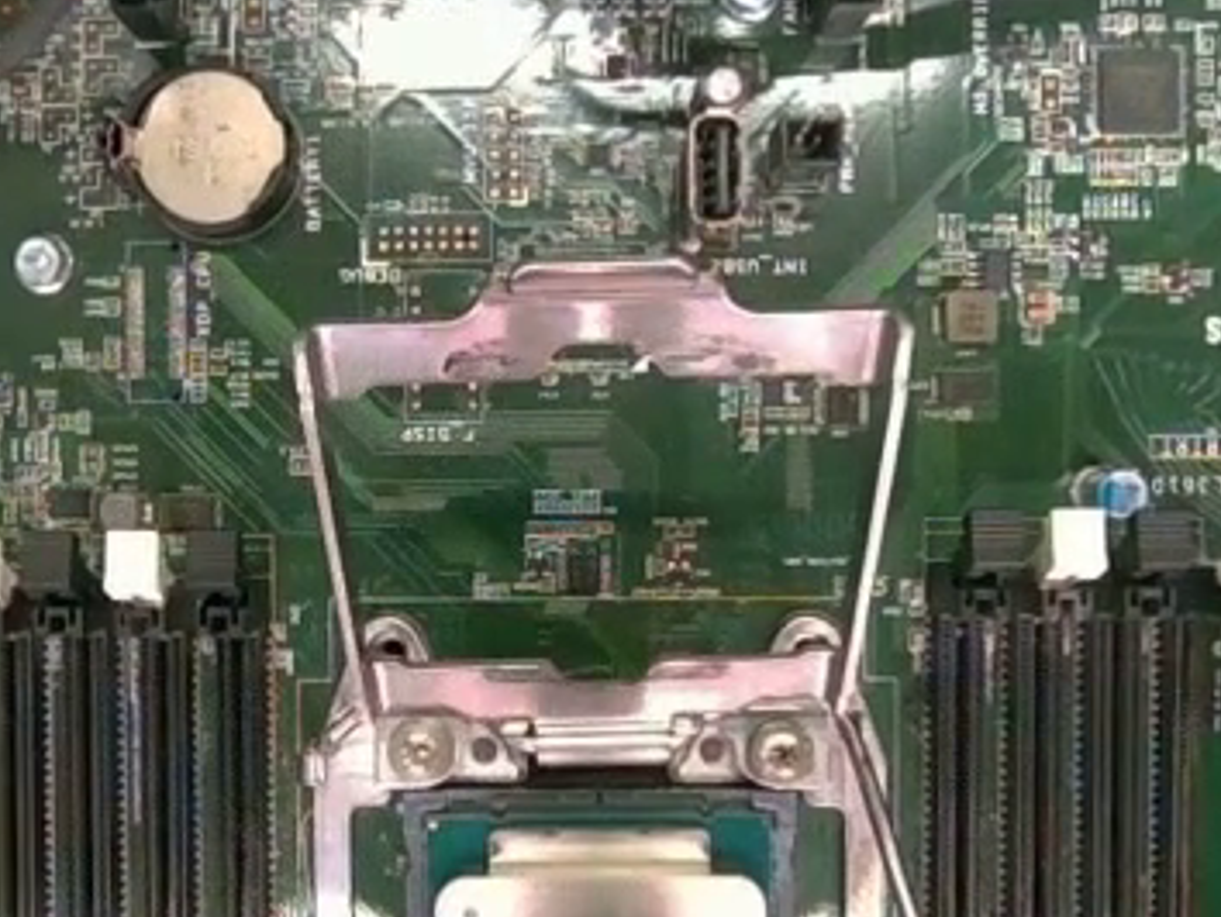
Q: Would the chip @ (1139, 77) be on the left or right hand side of a person looking over the camera's shoulder?
A: Right.
Q: If the green board @ (1084, 187) were pushed to the right in the image, would it end up nearer the photo's centre?
A: No.
